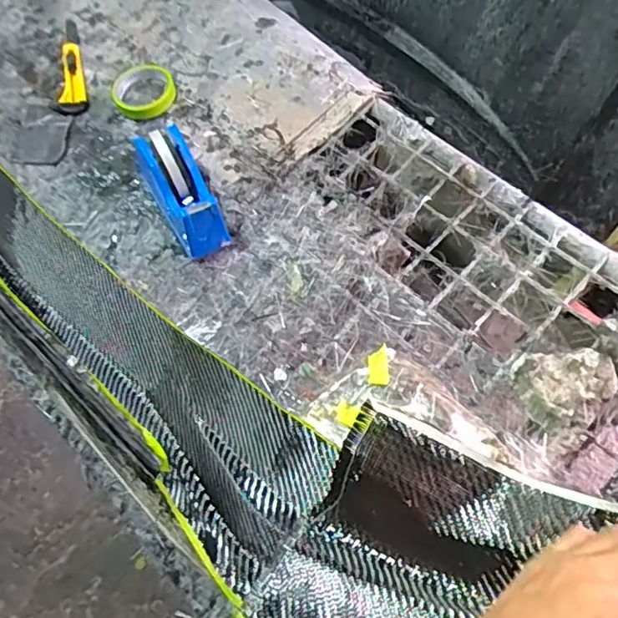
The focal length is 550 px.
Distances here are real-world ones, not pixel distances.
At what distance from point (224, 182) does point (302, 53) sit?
25.1cm

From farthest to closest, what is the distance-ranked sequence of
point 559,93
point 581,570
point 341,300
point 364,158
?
point 559,93 > point 364,158 > point 341,300 > point 581,570

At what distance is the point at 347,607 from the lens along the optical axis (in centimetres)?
39.4

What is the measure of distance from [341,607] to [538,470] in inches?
8.55

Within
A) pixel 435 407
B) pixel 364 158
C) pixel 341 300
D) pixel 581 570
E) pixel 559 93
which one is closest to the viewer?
pixel 581 570

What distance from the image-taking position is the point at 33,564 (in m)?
1.371

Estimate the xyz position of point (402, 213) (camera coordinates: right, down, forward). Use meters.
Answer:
(0.122, -0.125, 0.720)

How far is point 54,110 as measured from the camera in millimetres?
808

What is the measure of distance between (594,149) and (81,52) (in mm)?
1117

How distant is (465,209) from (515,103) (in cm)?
83.3

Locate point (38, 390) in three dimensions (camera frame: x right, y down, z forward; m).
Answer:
(-0.320, 0.096, 0.652)

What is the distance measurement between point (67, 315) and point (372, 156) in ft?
1.459

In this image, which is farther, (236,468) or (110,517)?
(110,517)

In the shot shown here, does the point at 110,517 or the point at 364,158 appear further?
the point at 110,517

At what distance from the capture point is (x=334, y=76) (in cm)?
80.7

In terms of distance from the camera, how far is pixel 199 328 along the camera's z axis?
2.191ft

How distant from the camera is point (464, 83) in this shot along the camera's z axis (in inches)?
57.31

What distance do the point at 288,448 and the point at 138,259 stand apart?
1.145 feet

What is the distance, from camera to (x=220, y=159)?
765 millimetres

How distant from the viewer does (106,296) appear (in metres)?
0.614

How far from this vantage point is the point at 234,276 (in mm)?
699

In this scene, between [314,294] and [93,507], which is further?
[93,507]

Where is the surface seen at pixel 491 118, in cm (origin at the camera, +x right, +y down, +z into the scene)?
(47.7, -49.8, 143.8)
